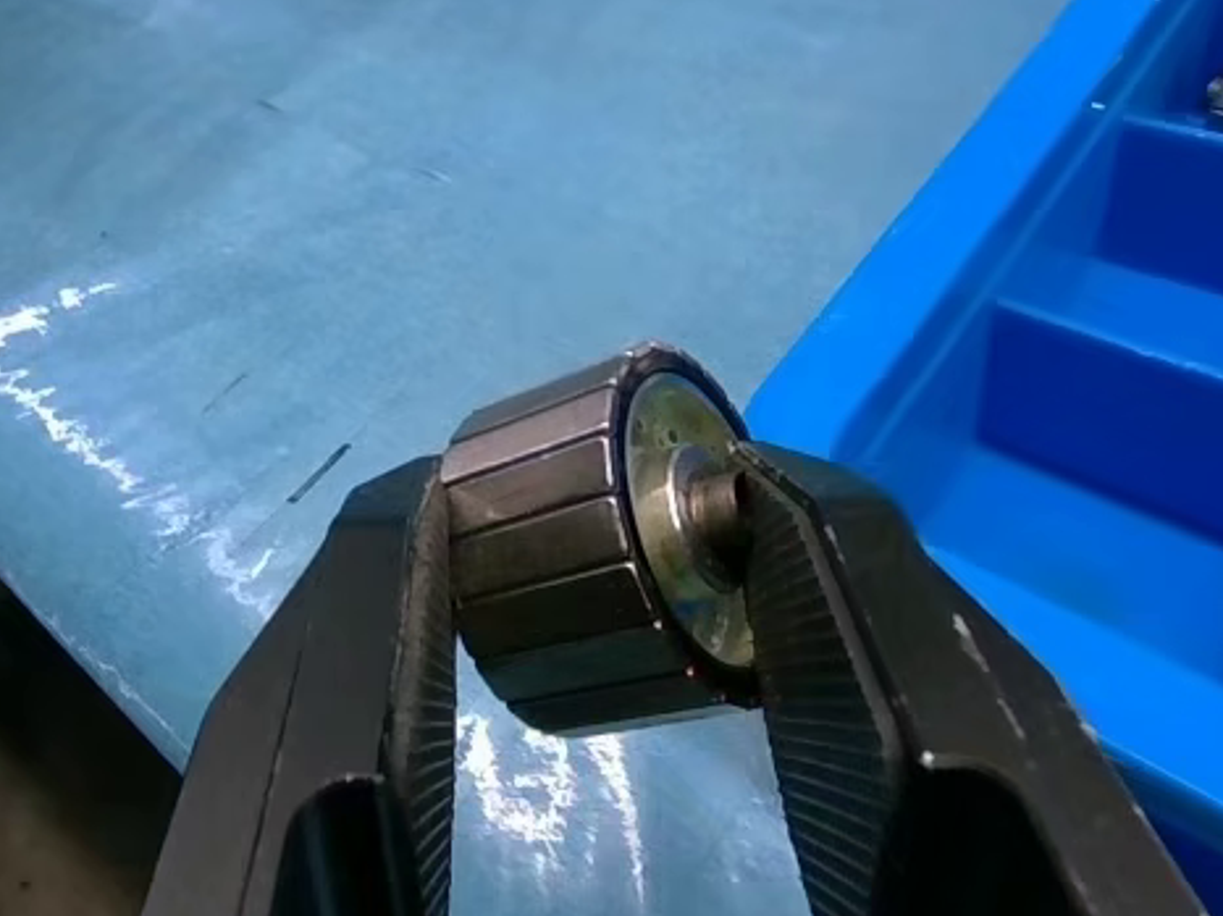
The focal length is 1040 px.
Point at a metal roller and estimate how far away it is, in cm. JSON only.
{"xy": [589, 481], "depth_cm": 9.1}
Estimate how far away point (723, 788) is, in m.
0.157
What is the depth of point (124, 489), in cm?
22.9
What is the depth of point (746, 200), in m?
0.253
